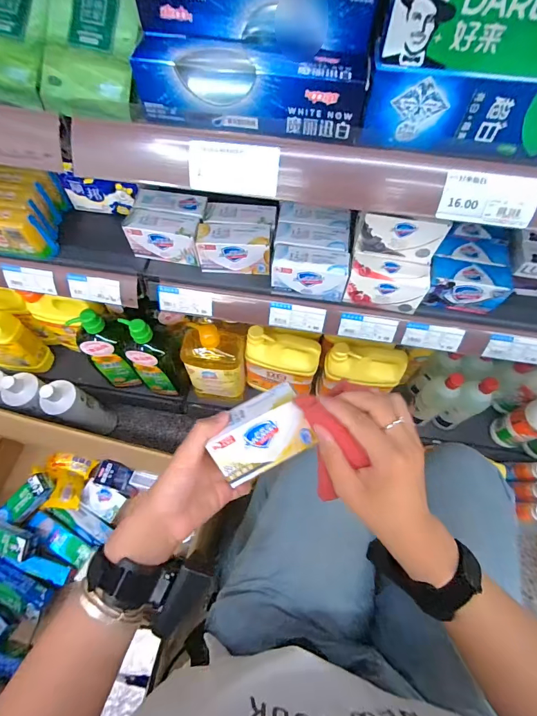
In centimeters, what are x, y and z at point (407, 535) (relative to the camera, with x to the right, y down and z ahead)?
(11.1, 14.2, 29.2)

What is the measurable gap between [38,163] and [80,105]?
6.5 cm

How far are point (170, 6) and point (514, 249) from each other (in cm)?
46.2

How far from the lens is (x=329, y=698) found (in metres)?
0.302

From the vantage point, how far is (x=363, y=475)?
1.004 ft

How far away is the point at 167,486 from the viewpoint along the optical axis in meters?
0.320

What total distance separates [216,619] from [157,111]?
0.561m

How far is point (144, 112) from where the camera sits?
31.1cm

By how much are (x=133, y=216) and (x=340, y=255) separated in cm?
29.0

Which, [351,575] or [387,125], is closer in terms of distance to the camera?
[387,125]

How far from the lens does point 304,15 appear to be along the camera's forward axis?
0.866 feet

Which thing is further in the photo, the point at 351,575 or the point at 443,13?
the point at 351,575

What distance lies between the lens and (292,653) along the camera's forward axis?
35.7cm

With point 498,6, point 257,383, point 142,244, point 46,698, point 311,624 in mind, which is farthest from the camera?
point 257,383

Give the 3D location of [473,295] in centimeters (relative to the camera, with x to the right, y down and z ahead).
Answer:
(26.5, -8.0, 47.3)

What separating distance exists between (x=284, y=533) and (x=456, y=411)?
19.42 inches

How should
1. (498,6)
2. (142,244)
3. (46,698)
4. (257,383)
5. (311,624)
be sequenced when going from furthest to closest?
1. (257,383)
2. (142,244)
3. (311,624)
4. (46,698)
5. (498,6)

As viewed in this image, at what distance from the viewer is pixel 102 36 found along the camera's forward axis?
0.984ft

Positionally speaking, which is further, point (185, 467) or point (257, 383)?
point (257, 383)

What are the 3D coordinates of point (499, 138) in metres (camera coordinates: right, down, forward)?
(0.182, -0.172, 0.287)

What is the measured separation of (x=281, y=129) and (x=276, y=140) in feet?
0.071

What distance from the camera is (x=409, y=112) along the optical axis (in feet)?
0.917

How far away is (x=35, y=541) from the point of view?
2.555ft
